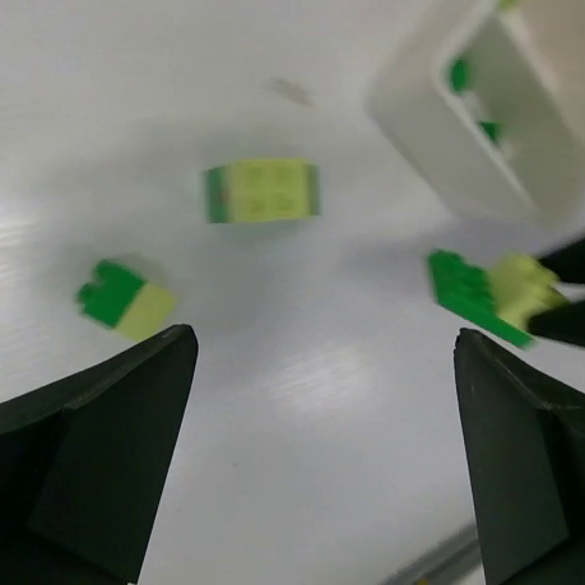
The dark green lego at (462, 292), relative to the gripper: left side or right side?
right

What's the remaining forward stroke to the dark green lego at (462, 292) in millimetres? Just the number.
65

